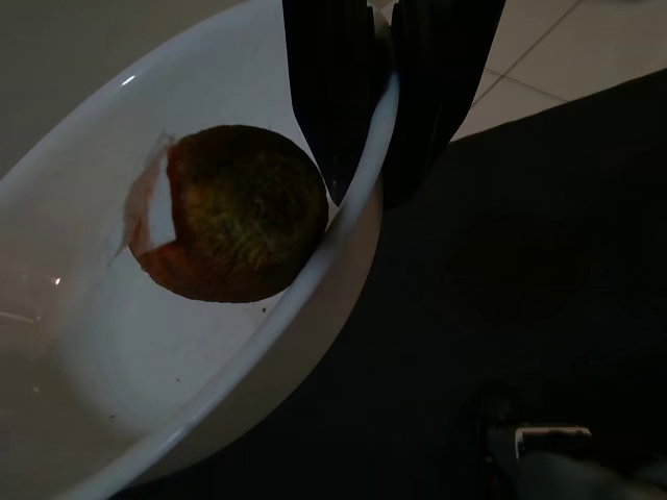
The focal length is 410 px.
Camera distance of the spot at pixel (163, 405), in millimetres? ~128 mm
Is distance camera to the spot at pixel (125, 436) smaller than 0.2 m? yes
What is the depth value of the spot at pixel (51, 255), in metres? ~0.171 m
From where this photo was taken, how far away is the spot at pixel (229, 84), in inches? ~6.2 in
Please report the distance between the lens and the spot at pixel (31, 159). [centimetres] ~16.9 cm
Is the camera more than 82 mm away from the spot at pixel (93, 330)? yes
